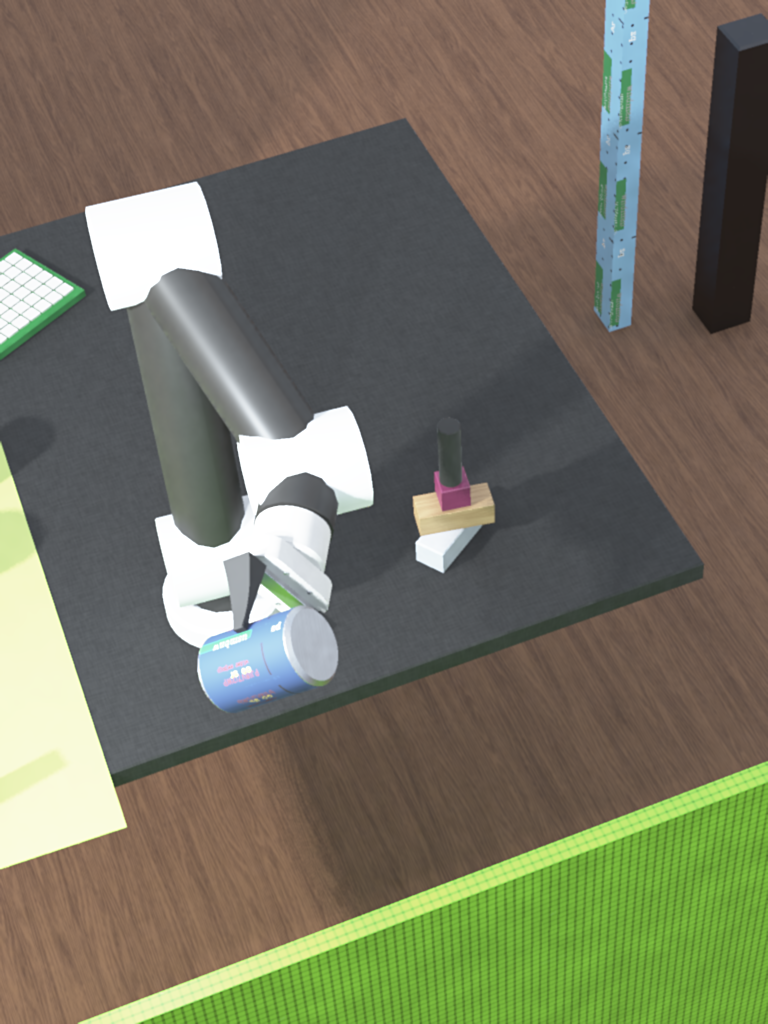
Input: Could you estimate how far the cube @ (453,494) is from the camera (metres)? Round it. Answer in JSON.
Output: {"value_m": 2.2}
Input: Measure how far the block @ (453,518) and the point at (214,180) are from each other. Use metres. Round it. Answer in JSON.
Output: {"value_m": 0.7}
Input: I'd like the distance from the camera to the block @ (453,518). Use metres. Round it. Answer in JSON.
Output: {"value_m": 2.2}
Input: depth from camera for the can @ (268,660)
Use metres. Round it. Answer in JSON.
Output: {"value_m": 1.8}
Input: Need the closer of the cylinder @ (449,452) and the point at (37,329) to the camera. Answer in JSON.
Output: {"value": "cylinder @ (449,452)"}
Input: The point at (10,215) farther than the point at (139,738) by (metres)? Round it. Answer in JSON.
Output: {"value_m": 1.9}
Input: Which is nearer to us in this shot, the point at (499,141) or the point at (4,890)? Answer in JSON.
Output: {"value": "point at (4,890)"}
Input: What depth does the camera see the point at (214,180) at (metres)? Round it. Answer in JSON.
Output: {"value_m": 2.7}
